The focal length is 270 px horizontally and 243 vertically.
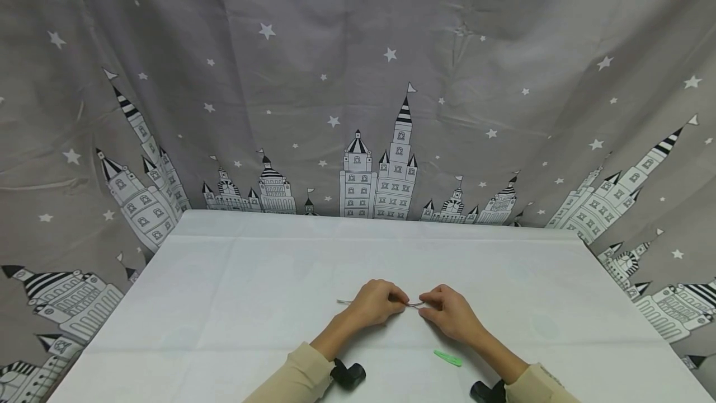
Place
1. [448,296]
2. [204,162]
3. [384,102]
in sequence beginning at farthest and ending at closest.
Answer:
[204,162] > [384,102] > [448,296]

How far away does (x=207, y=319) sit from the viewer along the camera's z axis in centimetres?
47.3

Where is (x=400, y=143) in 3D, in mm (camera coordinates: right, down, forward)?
(71, -149, 617)

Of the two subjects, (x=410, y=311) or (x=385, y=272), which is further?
(x=385, y=272)

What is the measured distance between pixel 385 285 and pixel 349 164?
0.327 metres

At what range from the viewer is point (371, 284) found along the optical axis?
47.8 centimetres

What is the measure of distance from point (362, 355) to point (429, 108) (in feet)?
1.734

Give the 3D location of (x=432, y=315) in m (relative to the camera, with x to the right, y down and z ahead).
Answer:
(0.111, 0.222, 0.476)

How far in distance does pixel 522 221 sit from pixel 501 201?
13.0 cm

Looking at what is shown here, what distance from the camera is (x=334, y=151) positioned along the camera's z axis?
628 mm

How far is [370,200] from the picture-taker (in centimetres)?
72.8

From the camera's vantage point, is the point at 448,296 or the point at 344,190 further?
the point at 344,190

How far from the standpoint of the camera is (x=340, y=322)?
420 millimetres

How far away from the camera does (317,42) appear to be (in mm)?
481

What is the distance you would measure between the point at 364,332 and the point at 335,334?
0.092 metres

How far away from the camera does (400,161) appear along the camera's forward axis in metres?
0.645

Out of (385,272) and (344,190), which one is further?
(344,190)

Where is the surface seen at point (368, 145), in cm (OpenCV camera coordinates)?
(-0.3, -14.5, 62.2)

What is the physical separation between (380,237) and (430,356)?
28.3 cm

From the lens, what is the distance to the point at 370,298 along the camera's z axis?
1.451 ft

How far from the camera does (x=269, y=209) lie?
0.723 metres

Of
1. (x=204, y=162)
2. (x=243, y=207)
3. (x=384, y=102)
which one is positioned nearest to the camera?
(x=384, y=102)

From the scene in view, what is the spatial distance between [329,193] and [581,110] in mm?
565
